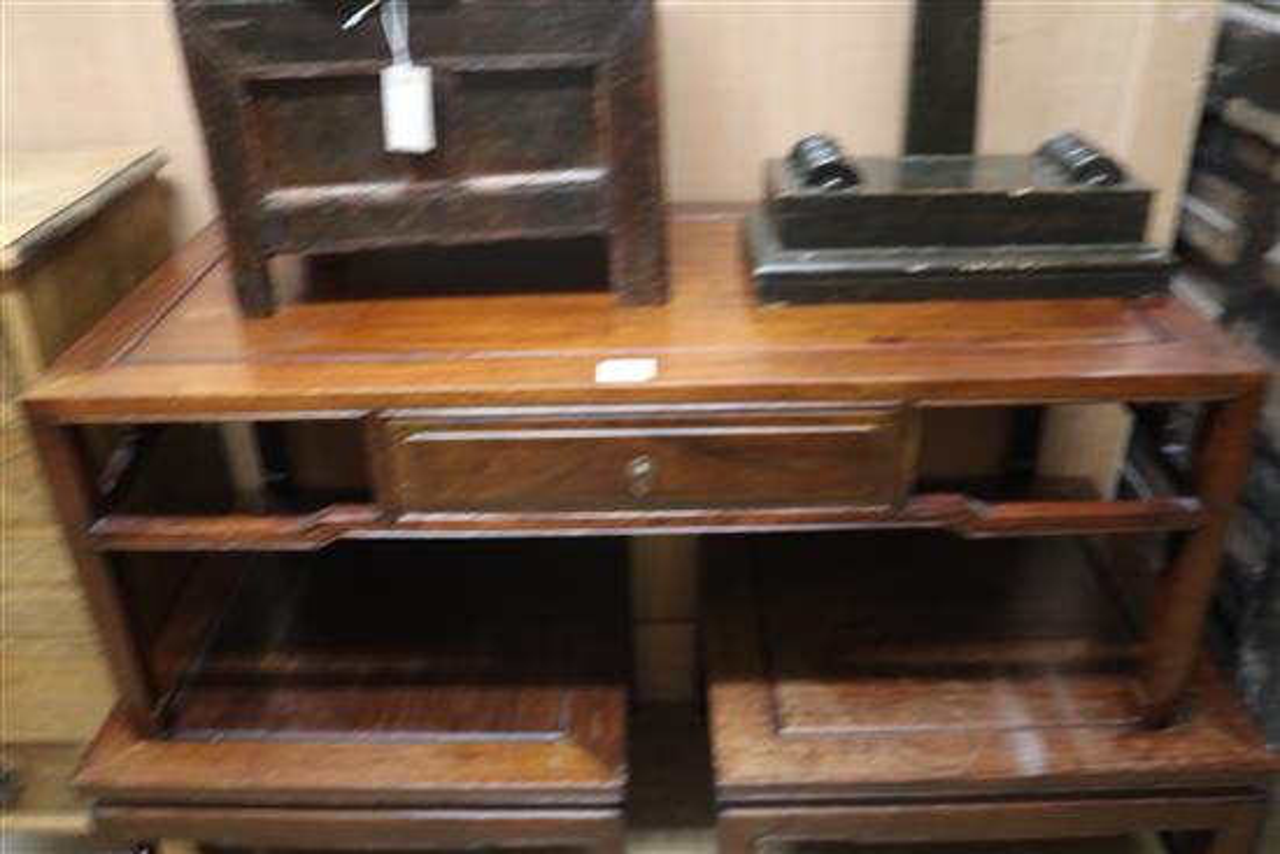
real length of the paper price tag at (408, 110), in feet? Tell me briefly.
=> It measures roughly 0.2ft.
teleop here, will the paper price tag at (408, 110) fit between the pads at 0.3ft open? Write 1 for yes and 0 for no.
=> 1
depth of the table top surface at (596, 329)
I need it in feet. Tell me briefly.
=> That's 4.6ft.
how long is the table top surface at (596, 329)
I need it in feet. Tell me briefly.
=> It's 3.1ft long.
